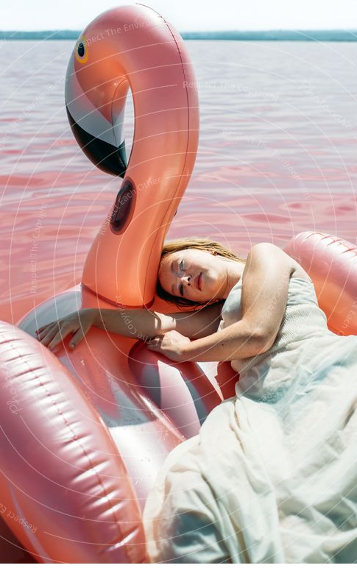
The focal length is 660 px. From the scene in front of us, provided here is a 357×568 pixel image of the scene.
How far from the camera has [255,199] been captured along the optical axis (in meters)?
4.07

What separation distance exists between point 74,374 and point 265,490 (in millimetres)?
586

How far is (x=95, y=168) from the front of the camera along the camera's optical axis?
4846 mm

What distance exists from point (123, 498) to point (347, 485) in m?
0.43

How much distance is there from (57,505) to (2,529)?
52cm

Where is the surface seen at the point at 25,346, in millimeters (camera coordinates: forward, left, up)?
(1369, 318, -129)

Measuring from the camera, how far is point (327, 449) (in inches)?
51.7

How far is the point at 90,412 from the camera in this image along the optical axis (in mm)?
1311

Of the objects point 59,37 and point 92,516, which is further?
point 59,37

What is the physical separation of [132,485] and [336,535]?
1.31ft

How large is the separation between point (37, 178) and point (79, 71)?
8.41 ft

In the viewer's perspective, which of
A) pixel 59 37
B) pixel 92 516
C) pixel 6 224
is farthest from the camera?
pixel 59 37

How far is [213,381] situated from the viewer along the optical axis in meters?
1.74

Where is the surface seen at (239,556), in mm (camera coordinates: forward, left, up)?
(1197, -112, -498)

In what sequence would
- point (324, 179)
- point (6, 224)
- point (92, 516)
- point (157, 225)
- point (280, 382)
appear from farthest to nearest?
point (324, 179), point (6, 224), point (157, 225), point (280, 382), point (92, 516)

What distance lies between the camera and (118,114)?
1.90 m

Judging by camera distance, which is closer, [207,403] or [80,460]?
[80,460]

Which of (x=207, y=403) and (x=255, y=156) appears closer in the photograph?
(x=207, y=403)

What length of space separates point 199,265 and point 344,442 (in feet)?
2.03

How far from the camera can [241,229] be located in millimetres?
3563

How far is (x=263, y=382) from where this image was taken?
4.99 feet

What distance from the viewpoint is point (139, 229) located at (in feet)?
5.92

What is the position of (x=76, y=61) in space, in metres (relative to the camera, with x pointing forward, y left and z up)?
(1.87, 0.29, 0.63)
